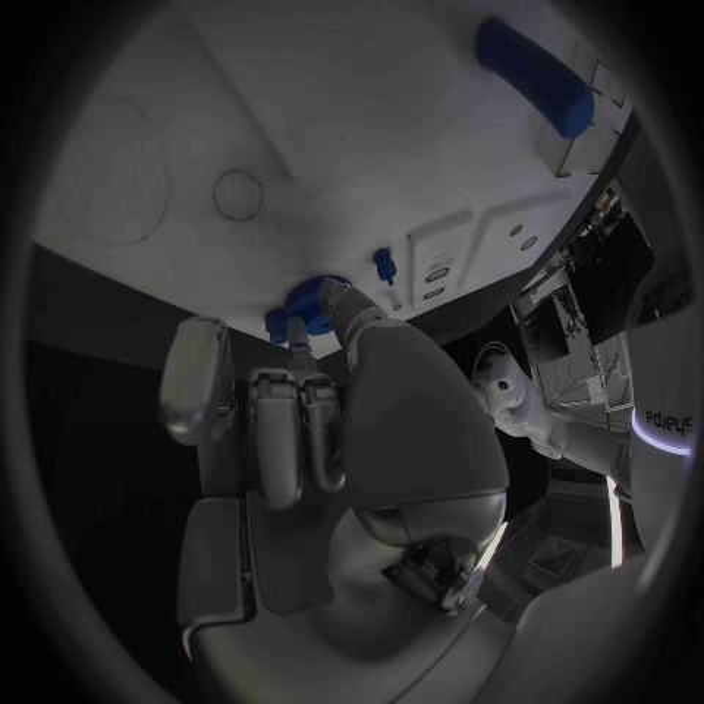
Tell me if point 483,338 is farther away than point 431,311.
yes
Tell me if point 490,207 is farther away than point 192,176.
yes
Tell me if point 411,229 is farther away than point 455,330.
no
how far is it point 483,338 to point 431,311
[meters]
1.180 m
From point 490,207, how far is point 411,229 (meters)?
0.068 m
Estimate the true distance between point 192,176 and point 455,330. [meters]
0.537 m
